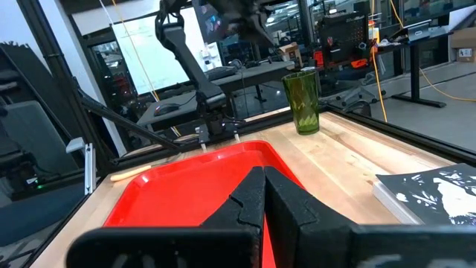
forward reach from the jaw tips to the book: 0.162 metres.
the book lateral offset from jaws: Right by 0.227 metres.
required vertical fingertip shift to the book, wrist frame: Down by 0.126 metres.
